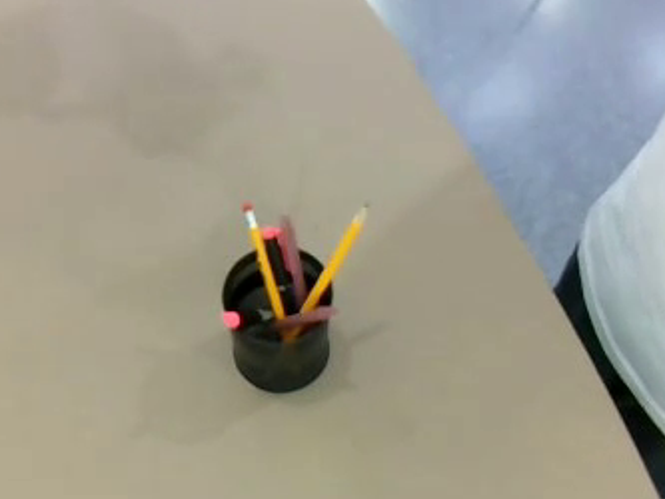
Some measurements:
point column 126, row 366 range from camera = 60 centimeters.
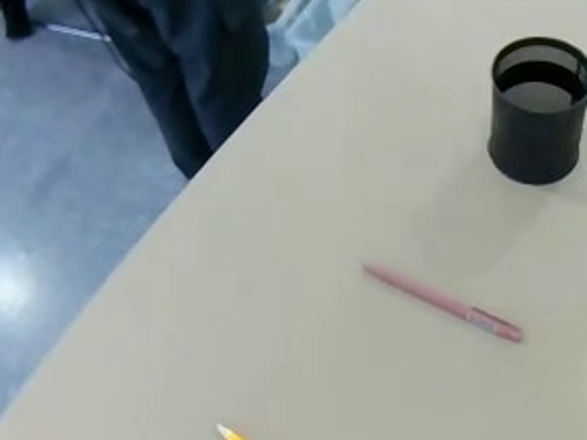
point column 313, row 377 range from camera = 57 centimeters.
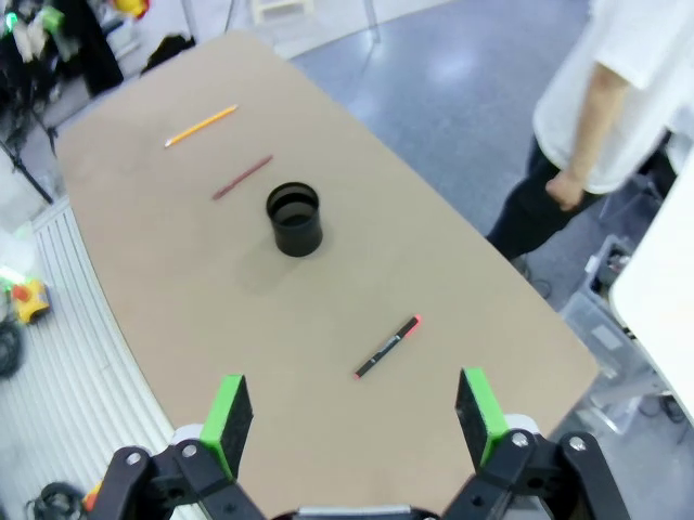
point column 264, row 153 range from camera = 75 centimeters.
